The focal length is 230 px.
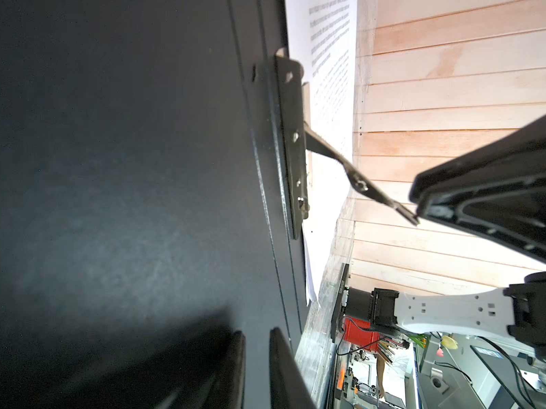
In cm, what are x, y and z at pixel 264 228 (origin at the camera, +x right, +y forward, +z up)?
(-0.4, 10.5, -1.1)

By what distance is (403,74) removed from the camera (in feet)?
2.09

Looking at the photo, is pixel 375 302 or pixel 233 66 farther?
pixel 375 302

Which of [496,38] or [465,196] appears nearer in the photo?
[465,196]

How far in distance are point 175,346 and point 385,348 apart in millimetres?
972

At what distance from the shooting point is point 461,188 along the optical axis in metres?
0.09

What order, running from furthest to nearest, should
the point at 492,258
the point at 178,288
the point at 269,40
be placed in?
the point at 492,258 > the point at 269,40 > the point at 178,288

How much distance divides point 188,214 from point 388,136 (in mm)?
758

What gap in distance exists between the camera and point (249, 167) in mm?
85

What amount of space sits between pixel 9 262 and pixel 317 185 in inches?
6.96

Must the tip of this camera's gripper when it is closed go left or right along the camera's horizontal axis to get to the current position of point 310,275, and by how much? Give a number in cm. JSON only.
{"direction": "right", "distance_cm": 3.9}

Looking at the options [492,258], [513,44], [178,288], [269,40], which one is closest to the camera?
[178,288]

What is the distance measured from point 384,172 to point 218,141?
76.8cm

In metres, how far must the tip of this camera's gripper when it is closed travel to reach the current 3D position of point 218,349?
0.02

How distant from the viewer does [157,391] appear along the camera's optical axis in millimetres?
58

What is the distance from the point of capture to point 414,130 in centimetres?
67.4

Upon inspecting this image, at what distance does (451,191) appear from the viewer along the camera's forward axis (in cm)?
8.9

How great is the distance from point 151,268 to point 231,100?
49 mm

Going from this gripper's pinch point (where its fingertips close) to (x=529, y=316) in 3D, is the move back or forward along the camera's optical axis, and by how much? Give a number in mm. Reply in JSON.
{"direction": "forward", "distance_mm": 211}

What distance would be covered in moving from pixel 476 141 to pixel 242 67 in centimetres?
78.3

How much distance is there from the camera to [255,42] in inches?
2.98

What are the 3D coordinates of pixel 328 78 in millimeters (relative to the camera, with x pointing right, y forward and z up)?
(41, 181, 90)

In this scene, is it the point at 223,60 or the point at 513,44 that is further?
the point at 513,44

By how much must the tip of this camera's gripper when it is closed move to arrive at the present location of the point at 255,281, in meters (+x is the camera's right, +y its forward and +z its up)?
(-0.001, 0.010, 0.021)

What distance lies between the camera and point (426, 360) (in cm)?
86.9

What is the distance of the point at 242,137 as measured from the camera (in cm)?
7.7

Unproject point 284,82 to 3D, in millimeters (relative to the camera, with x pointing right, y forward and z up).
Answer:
(4, 91, 44)
